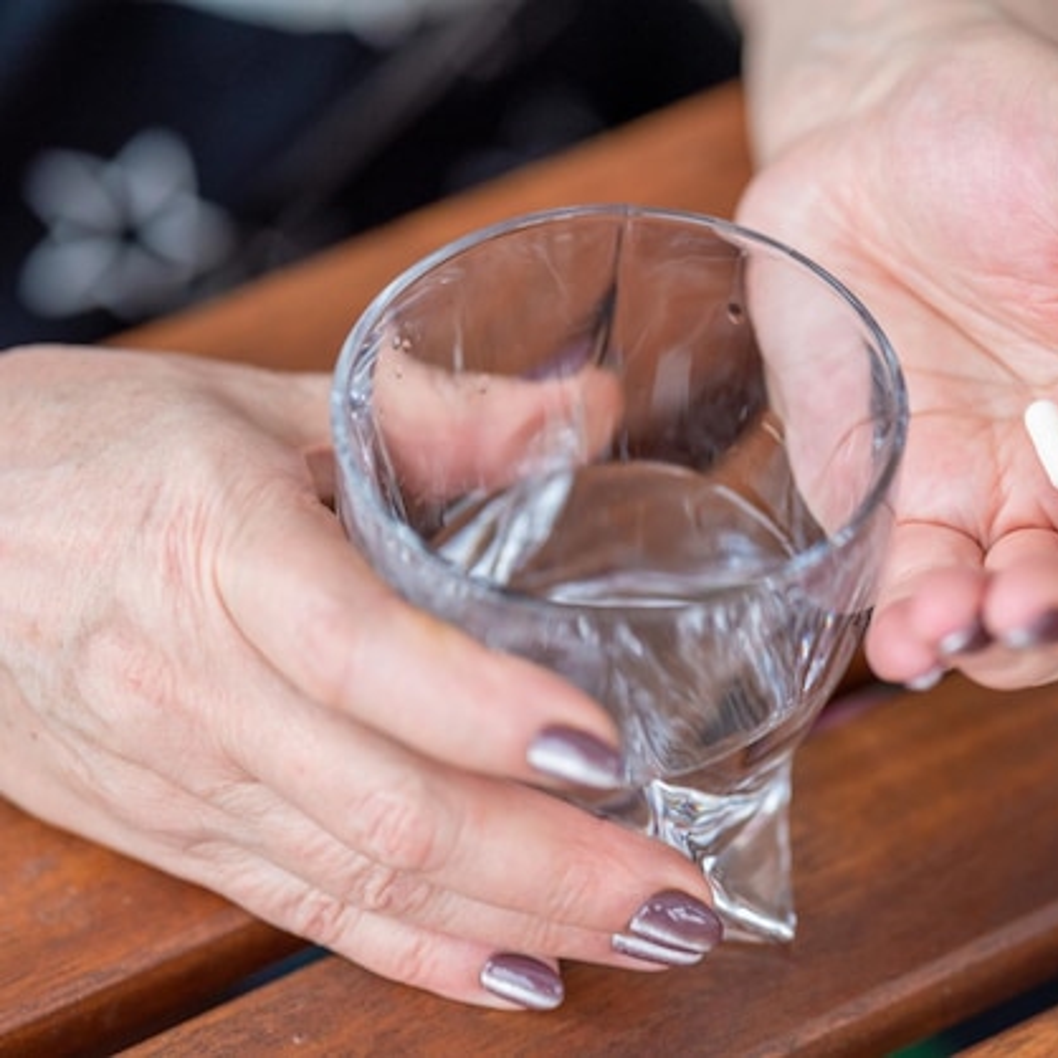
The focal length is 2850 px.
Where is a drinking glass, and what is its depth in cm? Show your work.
Position in the image: (636, 494)
Endpoints: (499, 226), (793, 930)
Apparent span = sqrt((793 - 499)^2 + (930 - 226)^2) = 763 px
True span ≈ 10.8 cm
Depth = focal length * true span / apparent span = 2850 * 10.8 / 763 = 40.3 cm
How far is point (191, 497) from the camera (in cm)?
38.2
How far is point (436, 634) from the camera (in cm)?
34.5
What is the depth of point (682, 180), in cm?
50.7
